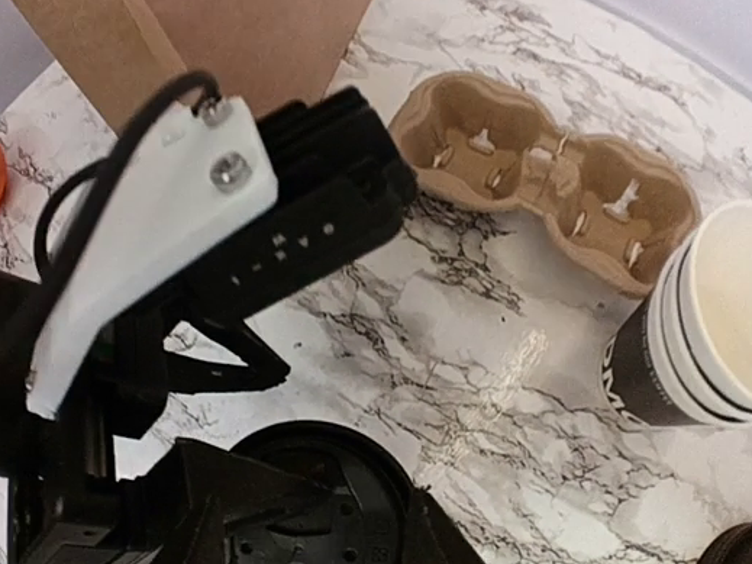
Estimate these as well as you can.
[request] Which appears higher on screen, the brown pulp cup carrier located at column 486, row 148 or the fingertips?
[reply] The brown pulp cup carrier located at column 486, row 148.
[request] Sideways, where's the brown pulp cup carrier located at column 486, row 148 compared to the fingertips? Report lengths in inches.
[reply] Right by 5.1 in.
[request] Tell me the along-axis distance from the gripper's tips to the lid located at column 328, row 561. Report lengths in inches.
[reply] 1.2 in.
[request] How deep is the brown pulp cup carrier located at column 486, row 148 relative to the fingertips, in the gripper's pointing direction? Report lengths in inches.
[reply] 11.1 in.
